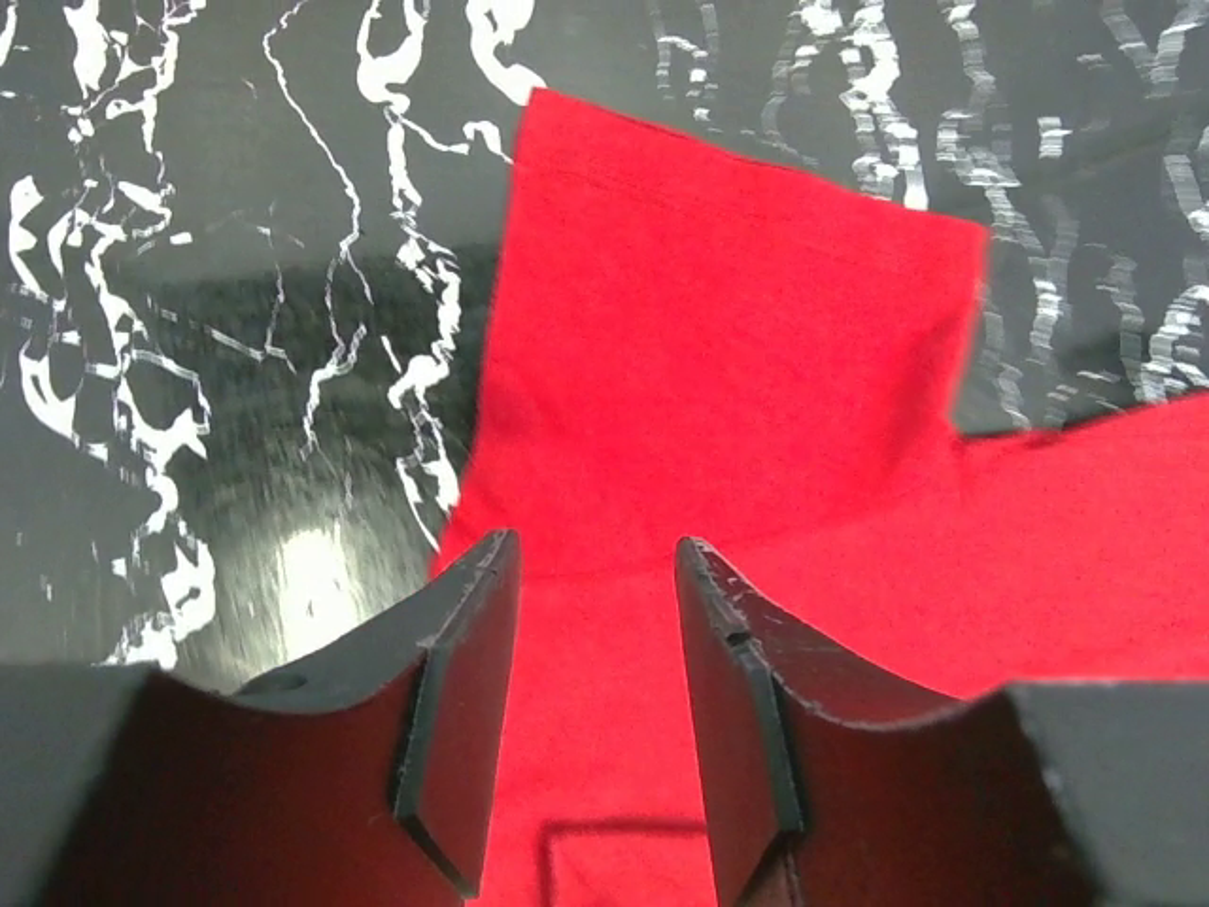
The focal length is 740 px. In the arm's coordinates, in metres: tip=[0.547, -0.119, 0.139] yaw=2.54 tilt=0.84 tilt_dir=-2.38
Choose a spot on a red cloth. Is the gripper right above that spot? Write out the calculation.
Red cloth: pixel (728, 335)
Going straight down, the gripper lands at: (525, 498)
Gap right in the image ≈ 0.075 m
Gap up in the image ≈ 0.060 m
Image right, in the arm's axes = (cos(yaw), sin(yaw)) = (cos(2.54), sin(2.54)) = (-0.824, 0.566)
Image up, in the arm's axes = (-sin(yaw), cos(yaw)) = (-0.566, -0.824)
Move = gap right × image right + gap up × image up = 0.075 × (-0.824, 0.566) + 0.060 × (-0.566, -0.824) = (-0.096, -0.007) m
New position = tip + move = (0.547, -0.119) + (-0.096, -0.007) = (0.451, -0.126) m
Length of the move = √((-0.096)² + (-0.007)²) = 0.096 m
Lined up (within 0.02 m)? 0.096 ≥ 0.02, so no
